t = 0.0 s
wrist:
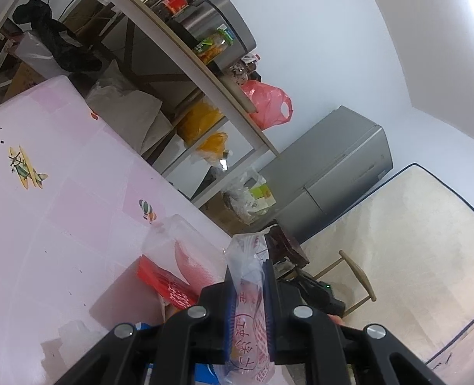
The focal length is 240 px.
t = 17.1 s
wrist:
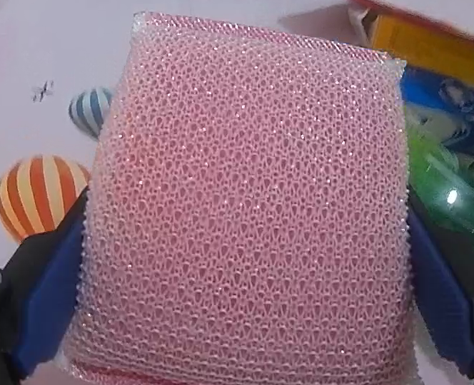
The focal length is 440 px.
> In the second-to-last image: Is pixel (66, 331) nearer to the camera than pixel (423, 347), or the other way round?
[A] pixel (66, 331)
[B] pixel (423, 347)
A
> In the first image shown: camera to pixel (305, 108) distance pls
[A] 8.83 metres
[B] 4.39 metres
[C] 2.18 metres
C
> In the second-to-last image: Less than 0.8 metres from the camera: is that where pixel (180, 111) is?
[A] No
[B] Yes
A
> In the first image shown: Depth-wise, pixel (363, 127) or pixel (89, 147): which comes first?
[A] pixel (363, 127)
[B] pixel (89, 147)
B
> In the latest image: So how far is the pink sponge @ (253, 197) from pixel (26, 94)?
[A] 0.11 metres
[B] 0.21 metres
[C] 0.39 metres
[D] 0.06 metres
B
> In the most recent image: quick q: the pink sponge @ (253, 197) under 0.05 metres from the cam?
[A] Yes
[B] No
B
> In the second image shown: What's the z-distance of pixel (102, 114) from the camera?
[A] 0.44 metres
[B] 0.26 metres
B
